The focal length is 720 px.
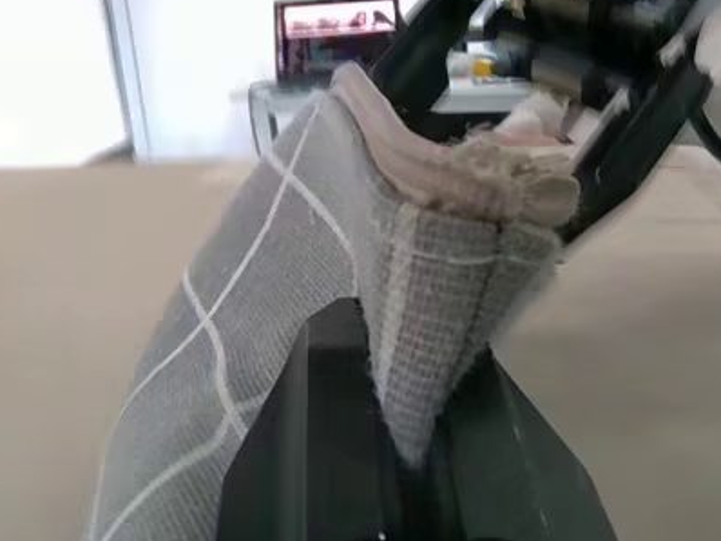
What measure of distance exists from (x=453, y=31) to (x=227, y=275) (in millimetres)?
118

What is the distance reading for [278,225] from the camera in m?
0.124

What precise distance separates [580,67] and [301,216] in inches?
4.55

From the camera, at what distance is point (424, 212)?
2.43 inches

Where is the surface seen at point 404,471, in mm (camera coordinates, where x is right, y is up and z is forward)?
(4, -18, 66)

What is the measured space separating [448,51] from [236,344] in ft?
0.432

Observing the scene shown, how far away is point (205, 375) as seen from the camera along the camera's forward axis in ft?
0.348

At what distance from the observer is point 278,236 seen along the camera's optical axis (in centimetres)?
12.2

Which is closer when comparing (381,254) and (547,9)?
(381,254)

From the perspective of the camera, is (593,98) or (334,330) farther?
(593,98)

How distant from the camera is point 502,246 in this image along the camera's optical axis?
2.43 inches

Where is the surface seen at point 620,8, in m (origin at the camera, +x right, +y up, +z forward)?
(0.067, 0.068, 0.189)

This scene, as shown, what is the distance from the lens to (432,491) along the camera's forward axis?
62mm

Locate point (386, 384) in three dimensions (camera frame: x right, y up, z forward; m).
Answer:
(0.002, -0.010, 0.065)

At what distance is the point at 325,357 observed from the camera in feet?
0.228

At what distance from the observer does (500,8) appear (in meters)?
0.202

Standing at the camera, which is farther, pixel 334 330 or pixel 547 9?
pixel 547 9

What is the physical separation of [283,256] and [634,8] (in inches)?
5.02

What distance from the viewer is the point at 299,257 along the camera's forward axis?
0.117m
